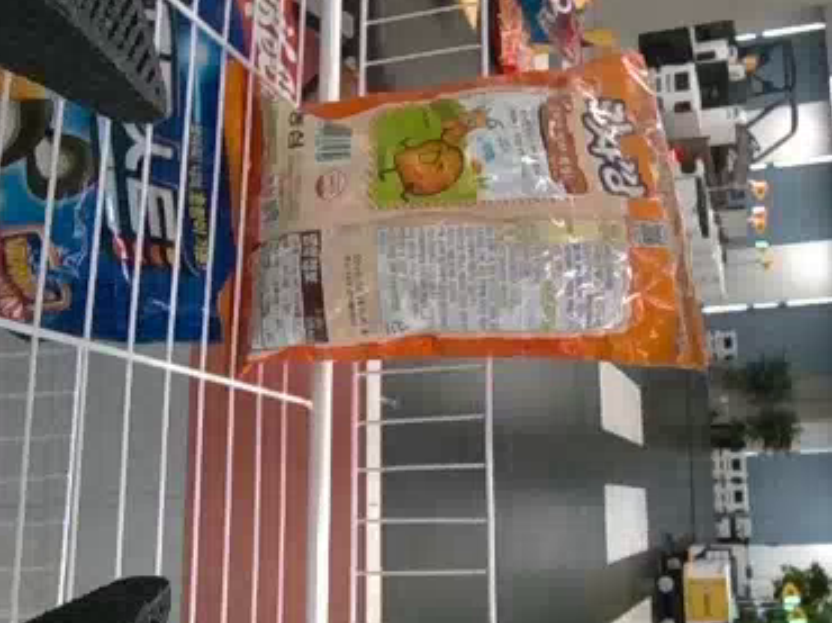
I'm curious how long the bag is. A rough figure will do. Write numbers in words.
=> eight inches
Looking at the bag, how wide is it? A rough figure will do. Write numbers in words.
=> five inches
